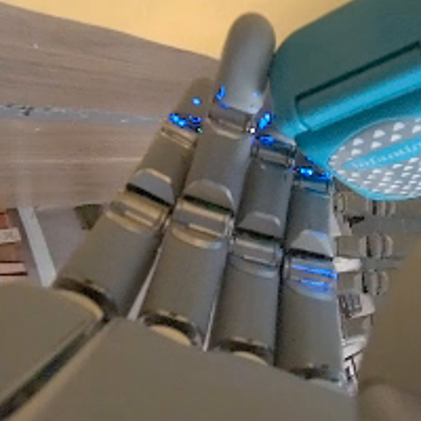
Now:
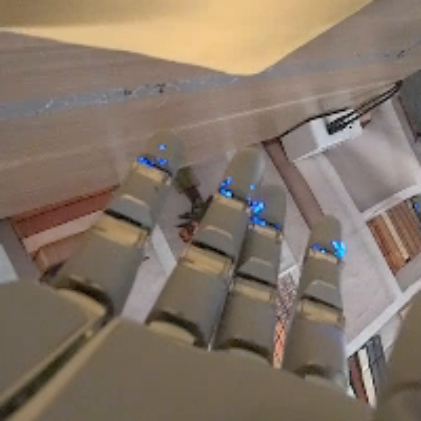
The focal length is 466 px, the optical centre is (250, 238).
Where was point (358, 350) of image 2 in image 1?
hidden
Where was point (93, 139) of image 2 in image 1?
out of view
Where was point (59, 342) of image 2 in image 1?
on the gripper
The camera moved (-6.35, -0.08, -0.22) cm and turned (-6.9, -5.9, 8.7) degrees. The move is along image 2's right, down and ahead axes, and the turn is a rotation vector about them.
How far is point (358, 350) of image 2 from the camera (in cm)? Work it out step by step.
In image 1: hidden, so can't triangulate
Depth ≈ 73.4 cm
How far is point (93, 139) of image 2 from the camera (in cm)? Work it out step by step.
In image 1: out of view, so can't triangulate
Depth ≈ 34.1 cm
